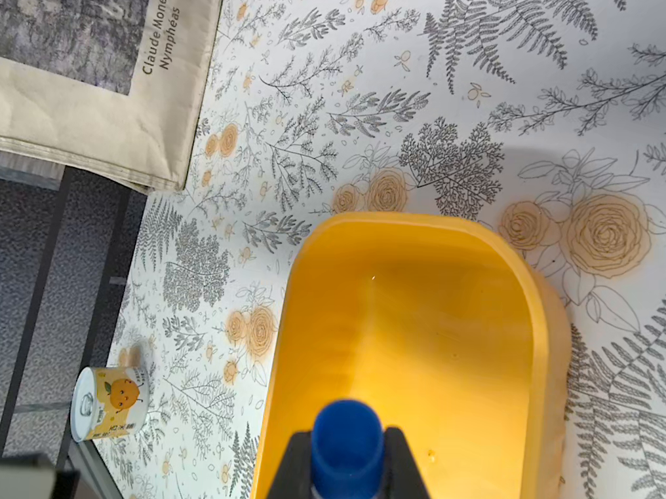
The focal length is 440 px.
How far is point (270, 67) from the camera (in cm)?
48.0
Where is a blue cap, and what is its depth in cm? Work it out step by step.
Pixel: (345, 428)
Edge pixels: (311, 454), (383, 454)
Size in the image = 383 - 311 = 72 px
Actual size ~ 1.3 cm
Distance from the camera = focal length * actual size / size in the image = 440 * 1.3 / 72 = 7.9 cm
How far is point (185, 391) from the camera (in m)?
0.470
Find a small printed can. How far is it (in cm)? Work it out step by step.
Pixel: (113, 390)
Edge pixels: (71, 405), (147, 402)
Size in the image = sqrt((147 - 71)**2 + (405 - 402)**2) = 76 px
Actual size ~ 8.8 cm
Distance from the camera = focal length * actual size / size in the image = 440 * 8.8 / 76 = 50.9 cm
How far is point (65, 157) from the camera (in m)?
0.530
